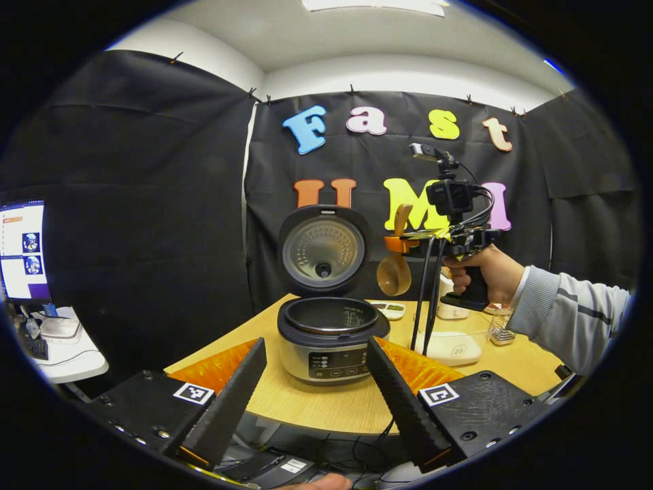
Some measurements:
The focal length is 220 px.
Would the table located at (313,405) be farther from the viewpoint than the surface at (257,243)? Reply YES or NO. NO
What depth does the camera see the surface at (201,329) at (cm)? About 86.6 cm from the camera.
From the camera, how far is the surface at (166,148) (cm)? It's 64.9 cm away.
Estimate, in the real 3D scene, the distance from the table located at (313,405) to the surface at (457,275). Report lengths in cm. It's about 34.8 cm.
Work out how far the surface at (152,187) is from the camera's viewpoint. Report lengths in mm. 633 mm, roughly.
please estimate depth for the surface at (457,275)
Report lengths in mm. Depth: 282 mm.
